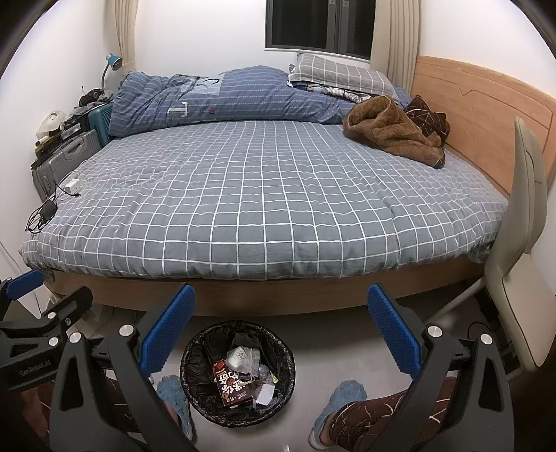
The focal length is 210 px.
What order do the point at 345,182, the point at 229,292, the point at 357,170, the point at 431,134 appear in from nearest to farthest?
the point at 229,292
the point at 345,182
the point at 357,170
the point at 431,134

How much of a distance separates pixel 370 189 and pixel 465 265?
17.81 inches

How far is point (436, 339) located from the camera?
2.31 inches

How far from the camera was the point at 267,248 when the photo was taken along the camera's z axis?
0.374 m

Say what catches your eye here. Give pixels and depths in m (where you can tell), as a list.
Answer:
- bin (195,358): 0.452 m
- beige chair (521,243)
- brown garment (395,132): 0.736 m
- bed (264,201): 0.452 m

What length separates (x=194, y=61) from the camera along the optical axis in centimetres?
104.4

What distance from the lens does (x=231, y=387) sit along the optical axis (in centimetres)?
46.6

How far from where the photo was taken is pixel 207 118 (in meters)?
1.012

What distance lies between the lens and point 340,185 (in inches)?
21.14

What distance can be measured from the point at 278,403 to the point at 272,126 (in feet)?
3.551

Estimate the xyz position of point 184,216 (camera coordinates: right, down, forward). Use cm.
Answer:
(-20.5, -2.2, 41.1)

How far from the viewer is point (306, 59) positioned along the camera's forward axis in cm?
100.8

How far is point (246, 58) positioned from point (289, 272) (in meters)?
1.440

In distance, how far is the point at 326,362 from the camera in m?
0.637

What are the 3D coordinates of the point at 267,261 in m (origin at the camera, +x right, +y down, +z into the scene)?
(-0.028, 0.060, 0.371)

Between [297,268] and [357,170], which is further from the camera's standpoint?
[357,170]

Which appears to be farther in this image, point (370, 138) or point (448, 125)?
point (448, 125)

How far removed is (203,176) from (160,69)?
126.3 cm
